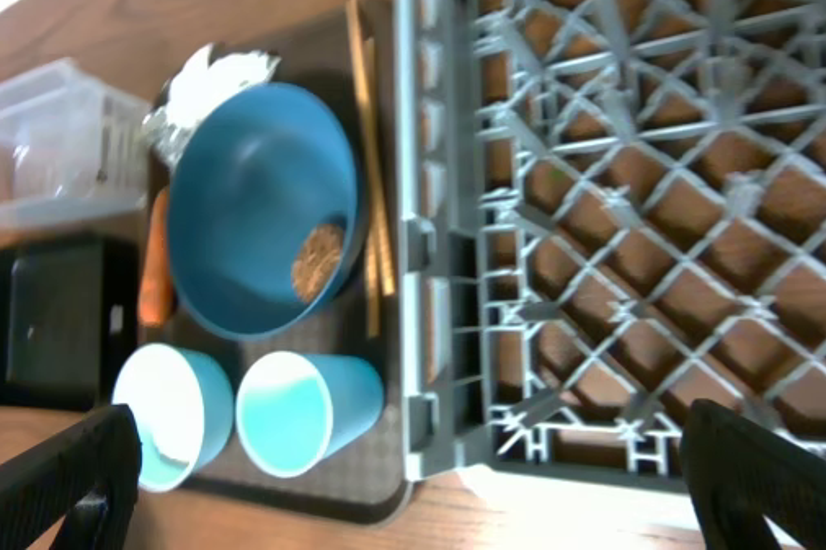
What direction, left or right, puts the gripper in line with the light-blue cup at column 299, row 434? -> left
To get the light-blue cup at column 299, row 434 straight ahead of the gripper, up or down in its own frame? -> down
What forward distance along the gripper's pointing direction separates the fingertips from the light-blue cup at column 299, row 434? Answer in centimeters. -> 21.4
